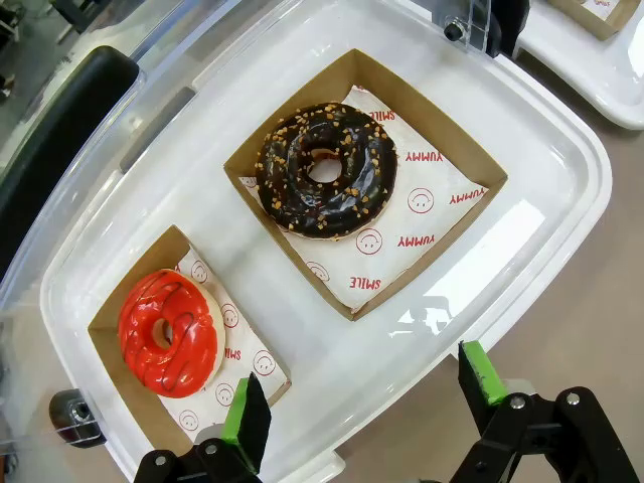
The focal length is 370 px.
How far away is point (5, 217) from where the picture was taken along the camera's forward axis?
73 mm

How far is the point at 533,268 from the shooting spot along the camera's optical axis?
8.01 inches

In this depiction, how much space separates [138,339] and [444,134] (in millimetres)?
257

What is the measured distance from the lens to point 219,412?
245mm

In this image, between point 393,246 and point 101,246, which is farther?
point 101,246

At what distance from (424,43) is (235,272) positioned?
0.221 meters

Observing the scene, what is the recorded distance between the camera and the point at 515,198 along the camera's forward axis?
218 mm

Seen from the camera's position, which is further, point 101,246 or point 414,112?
point 101,246

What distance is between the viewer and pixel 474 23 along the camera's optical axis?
0.191 metres

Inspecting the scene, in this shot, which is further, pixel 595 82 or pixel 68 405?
pixel 68 405

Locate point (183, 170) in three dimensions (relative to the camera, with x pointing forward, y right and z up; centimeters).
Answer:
(28.7, -11.5, 6.3)

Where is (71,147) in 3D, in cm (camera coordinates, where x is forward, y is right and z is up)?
(7.3, -6.2, 2.4)

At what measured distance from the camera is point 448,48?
0.232 m

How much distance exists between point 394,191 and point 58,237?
1.034 ft

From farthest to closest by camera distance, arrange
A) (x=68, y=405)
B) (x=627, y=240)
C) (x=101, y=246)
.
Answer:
(x=101, y=246) > (x=68, y=405) > (x=627, y=240)

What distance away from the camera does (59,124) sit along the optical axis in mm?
67

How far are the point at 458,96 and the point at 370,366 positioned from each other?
7.71 inches

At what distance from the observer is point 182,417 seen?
25.3cm

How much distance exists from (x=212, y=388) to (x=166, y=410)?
53 millimetres

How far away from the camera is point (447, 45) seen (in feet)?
0.760

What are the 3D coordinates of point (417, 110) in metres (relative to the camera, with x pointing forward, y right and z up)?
(0.227, 0.064, 0.091)

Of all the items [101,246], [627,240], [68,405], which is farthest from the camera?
[101,246]

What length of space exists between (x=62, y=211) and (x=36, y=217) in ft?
0.912
